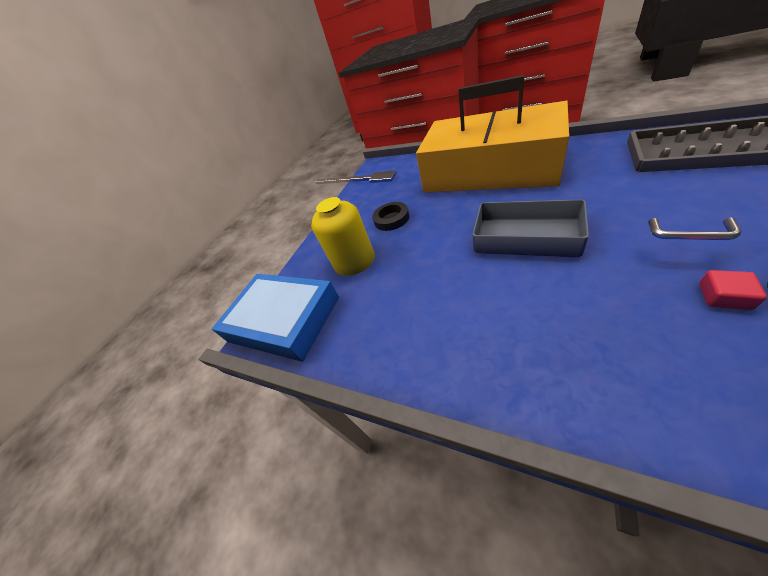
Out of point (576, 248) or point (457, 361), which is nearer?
point (457, 361)

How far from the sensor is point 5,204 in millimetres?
1830

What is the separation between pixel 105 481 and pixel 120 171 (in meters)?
2.243

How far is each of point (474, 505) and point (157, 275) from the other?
304.3 centimetres

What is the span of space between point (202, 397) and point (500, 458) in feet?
6.181

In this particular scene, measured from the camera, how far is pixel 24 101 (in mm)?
1859

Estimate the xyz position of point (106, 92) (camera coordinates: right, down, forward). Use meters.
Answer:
(-2.149, -1.514, 2.208)

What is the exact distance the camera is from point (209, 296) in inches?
94.64

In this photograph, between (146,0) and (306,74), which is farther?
(306,74)

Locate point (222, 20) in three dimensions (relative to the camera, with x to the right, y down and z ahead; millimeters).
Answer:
(-1670, -2767, 2948)

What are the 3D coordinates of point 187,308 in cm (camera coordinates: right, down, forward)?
(-163.7, 17.1, 237.4)

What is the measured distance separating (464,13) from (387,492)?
645.3 cm

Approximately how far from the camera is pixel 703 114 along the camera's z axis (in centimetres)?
76.7

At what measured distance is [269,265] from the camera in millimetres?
2471

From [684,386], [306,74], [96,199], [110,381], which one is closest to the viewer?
[684,386]

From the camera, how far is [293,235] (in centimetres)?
269.7

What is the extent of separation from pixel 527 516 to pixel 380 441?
60.5 centimetres

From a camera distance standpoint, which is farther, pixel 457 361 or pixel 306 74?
pixel 306 74

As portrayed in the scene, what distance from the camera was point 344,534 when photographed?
1104mm

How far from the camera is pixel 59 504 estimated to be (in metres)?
1.509

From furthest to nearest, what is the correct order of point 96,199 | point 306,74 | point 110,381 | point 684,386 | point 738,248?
point 306,74 > point 96,199 > point 110,381 > point 738,248 > point 684,386

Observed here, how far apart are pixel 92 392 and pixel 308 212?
2.180m

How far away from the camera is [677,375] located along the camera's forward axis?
412mm
